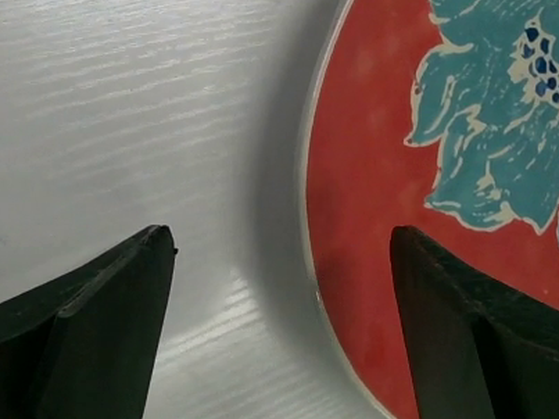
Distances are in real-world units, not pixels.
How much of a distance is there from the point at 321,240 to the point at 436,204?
2.25 inches

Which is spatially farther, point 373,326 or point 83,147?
point 373,326

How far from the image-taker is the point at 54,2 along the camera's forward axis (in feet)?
0.455

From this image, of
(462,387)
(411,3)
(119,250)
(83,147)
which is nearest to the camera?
(462,387)

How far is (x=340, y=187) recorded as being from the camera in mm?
164

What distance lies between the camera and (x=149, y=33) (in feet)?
0.494

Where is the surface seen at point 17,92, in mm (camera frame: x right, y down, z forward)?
(-66, -30, 138)

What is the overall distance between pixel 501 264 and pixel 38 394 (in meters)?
0.181

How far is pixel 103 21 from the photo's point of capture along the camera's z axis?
0.474 ft

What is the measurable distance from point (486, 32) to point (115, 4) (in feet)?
0.435

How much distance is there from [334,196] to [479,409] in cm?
9.2

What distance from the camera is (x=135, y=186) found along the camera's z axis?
0.510 ft

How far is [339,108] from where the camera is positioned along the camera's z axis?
0.160m

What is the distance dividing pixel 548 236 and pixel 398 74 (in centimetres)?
10.2

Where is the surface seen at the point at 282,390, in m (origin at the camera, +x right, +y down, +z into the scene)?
(0.001, 0.061, 0.187)

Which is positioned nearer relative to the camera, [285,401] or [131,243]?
[131,243]

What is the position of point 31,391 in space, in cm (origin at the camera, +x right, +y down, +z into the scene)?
(-3.4, 2.5, 7.7)

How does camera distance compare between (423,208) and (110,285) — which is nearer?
(110,285)

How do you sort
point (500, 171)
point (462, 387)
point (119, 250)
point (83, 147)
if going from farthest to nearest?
1. point (500, 171)
2. point (83, 147)
3. point (119, 250)
4. point (462, 387)

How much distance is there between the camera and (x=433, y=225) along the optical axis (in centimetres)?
19.5

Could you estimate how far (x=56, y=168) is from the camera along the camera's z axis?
0.145 meters

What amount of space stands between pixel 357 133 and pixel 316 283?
0.048 meters

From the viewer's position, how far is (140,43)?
0.150 meters
